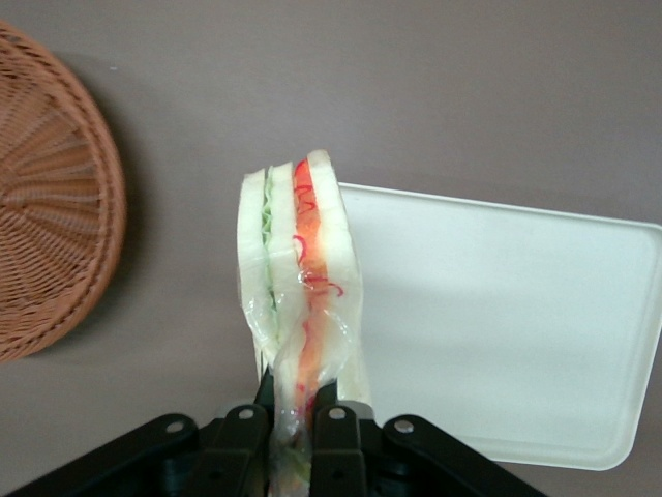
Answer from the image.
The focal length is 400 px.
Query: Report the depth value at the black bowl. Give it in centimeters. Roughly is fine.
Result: Not in the image
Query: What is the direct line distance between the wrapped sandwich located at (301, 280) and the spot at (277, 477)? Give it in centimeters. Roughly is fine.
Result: 6
